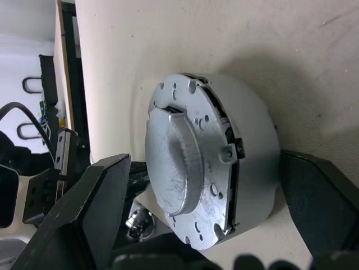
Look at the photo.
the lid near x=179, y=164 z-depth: 9.8 centimetres
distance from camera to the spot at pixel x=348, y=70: 7.8 centimetres
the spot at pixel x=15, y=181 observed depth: 15.2 centimetres
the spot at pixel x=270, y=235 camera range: 11.1 centimetres
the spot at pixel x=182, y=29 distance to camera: 16.1 centimetres
